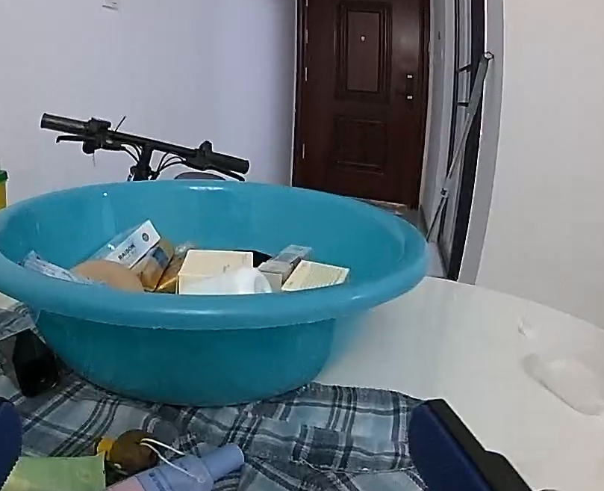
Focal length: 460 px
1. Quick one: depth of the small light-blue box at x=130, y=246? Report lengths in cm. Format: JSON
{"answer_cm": 39.4}
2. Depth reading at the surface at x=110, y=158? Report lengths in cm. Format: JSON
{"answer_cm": 141.8}
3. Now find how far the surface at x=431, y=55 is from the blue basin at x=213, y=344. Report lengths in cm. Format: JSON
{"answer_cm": 398.3}
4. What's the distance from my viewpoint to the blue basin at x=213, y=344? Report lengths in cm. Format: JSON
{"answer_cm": 22.2}
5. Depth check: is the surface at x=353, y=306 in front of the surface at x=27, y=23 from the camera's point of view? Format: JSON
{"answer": true}
